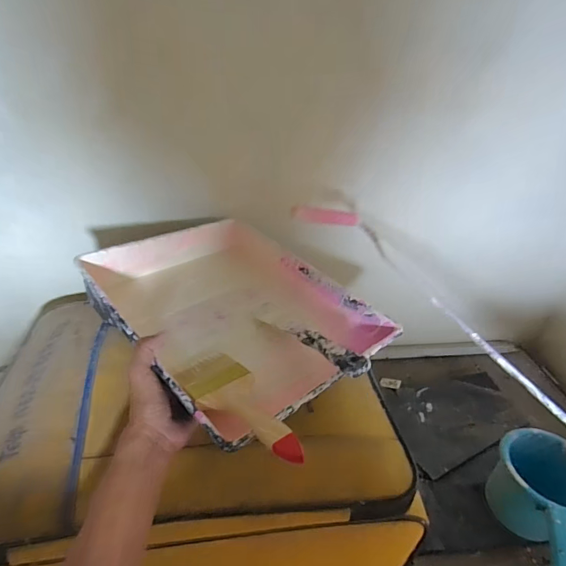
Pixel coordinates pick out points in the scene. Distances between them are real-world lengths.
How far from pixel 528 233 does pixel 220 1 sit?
28.91 inches

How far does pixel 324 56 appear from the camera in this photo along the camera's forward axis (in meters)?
0.70

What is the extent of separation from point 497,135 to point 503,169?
0.07 meters

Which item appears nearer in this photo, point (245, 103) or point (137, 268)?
point (137, 268)

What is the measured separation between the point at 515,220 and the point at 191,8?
2.397 feet

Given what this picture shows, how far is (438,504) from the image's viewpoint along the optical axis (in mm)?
665

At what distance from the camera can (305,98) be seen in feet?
2.41

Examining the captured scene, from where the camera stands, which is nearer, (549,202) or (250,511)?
(250,511)

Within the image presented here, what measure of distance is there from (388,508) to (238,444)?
0.676 feet

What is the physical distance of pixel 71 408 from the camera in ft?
1.54

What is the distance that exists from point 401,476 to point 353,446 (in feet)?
0.20

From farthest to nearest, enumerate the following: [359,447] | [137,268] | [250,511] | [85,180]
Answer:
[85,180], [137,268], [359,447], [250,511]

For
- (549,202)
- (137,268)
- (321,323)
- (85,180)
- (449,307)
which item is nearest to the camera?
(321,323)

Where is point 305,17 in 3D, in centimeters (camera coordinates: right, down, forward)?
(3.6, -43.6, 68.6)

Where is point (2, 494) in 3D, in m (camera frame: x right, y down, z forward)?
(-0.295, 0.223, 0.402)

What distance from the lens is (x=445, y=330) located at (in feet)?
3.15

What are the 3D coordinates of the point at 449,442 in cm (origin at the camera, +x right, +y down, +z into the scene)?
(32.8, 31.4, 78.0)

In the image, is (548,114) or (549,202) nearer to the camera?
(548,114)

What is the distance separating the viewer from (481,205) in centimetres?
85.1

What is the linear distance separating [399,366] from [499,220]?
387 millimetres

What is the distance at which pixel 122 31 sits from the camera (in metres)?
0.65

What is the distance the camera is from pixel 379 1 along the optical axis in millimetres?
650

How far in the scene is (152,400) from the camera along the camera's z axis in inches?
14.85
